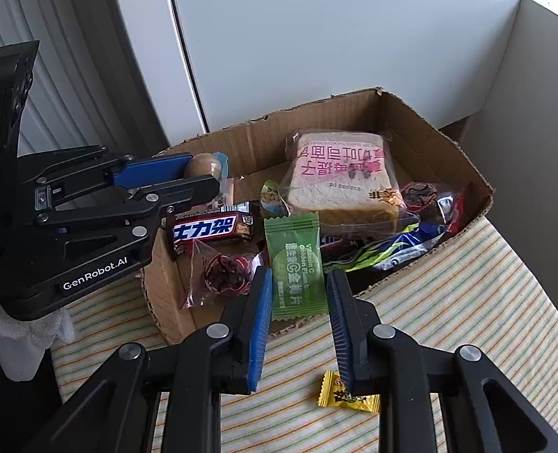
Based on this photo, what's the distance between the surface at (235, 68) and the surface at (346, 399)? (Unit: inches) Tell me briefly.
Around 11 inches.

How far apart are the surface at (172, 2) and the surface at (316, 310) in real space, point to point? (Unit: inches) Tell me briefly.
I get 9 inches.

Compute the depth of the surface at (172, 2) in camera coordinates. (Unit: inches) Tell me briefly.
The depth is 6 inches.

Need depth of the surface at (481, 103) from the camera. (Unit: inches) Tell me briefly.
20 inches.

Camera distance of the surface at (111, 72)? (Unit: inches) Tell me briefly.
Roughly 11 inches from the viewpoint.

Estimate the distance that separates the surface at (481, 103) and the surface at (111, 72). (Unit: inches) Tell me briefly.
Just about 28 inches.

